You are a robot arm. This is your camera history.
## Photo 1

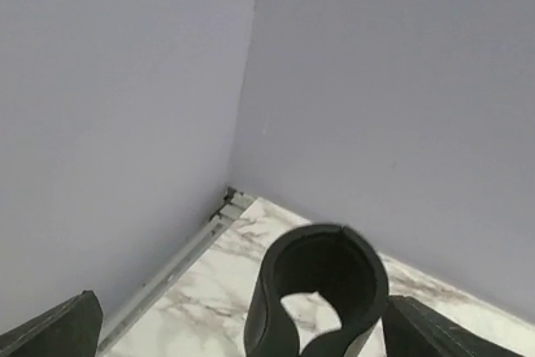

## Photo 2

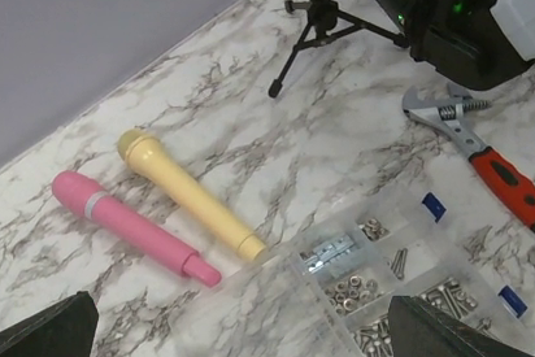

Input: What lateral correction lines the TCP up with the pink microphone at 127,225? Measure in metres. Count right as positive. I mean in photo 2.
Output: -0.143
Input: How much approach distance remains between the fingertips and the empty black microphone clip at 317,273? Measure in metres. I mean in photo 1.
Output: 0.038
